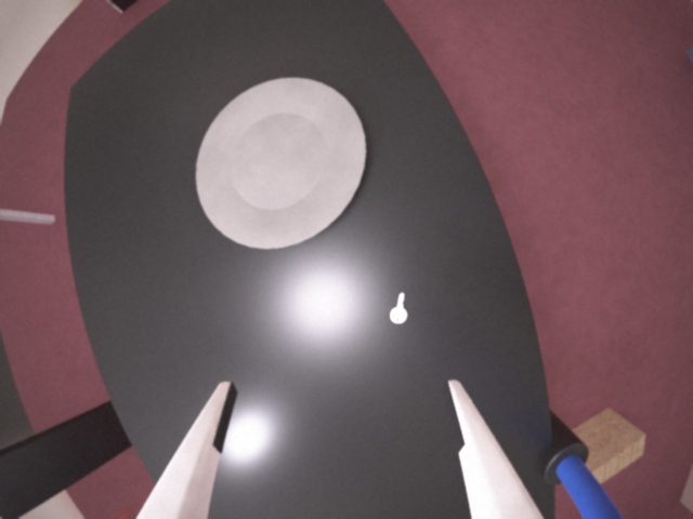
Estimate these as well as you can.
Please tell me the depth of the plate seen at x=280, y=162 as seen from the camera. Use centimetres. 39.0 cm
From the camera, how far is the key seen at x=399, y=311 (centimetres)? 36.9 cm
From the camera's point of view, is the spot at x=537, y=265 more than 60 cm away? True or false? true
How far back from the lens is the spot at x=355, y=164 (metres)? 0.363 m
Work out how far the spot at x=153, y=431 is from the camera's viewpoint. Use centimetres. 43.8 cm
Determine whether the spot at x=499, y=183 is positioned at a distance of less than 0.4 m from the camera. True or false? false
